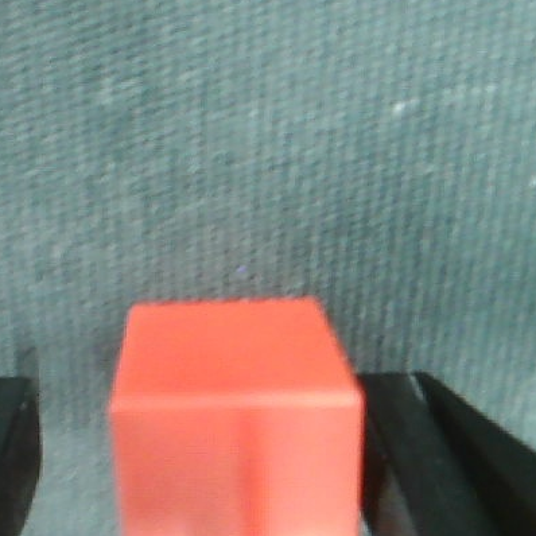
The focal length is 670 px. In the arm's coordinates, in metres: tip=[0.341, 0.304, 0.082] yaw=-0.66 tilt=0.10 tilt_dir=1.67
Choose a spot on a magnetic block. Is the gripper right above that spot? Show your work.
Magnetic block: pixel (233, 430)
Spot straight below the gripper: (186, 405)
Gap right in the image: about 0.007 m
Gap up in the image: about 0.012 m (as if seen from straight overhead; perspective puts the point's pixel below the landing spot)
Image right, in the arm's axes = (cos(yaw), sin(yaw)) = (cos(-0.66), sin(-0.66)) = (0.790, -0.613)
Image up, in the arm's axes = (-sin(yaw), cos(yaw)) = (0.613, 0.790)
Move = gap right * image right + gap up * image up = 0.007 * (0.790, -0.613) + 0.012 * (0.613, 0.790) = (0.013, 0.005) m
Target = tip + move = (0.341, 0.304) + (0.013, 0.005) = (0.354, 0.309) m
Distance to move = sqrt(0.013^2 + 0.005^2) = 0.014 m
Lined up (within 0.02 m)? 0.014 < 0.02, so yes
